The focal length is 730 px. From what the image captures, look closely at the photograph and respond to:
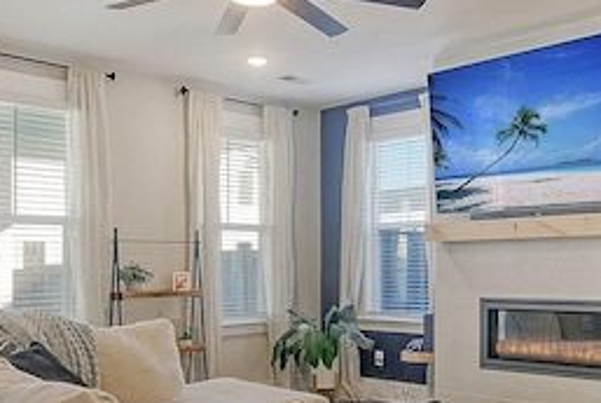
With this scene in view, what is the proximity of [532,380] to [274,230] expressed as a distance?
272cm

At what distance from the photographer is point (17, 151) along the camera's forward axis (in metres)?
5.15

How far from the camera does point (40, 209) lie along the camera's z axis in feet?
17.1

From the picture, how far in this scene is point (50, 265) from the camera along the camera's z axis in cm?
521

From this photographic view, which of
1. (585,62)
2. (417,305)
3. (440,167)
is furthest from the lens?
(417,305)

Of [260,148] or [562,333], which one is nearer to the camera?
[562,333]

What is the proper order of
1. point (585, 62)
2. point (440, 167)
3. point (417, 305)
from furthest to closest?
point (417, 305), point (440, 167), point (585, 62)

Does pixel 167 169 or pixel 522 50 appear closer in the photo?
pixel 522 50

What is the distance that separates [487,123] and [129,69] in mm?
2715

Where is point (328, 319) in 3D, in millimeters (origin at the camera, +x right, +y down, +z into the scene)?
(260, 1034, 6276)

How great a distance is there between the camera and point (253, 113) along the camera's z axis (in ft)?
21.5

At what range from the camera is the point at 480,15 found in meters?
4.49

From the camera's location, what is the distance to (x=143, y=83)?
19.1ft

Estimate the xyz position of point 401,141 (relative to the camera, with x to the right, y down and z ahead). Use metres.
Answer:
(0.90, -0.51, 6.38)

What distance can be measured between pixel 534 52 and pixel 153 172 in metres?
2.97

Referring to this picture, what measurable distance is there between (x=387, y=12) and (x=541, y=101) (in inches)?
44.7

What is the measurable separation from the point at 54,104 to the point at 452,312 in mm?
3162

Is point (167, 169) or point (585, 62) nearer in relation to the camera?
point (585, 62)

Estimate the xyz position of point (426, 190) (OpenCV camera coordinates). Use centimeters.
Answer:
(108, -8, 610)

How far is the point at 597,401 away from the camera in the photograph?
4.28 m

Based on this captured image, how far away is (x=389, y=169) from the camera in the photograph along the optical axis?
6443 mm

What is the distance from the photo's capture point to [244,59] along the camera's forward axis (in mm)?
5484

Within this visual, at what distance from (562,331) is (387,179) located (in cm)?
233
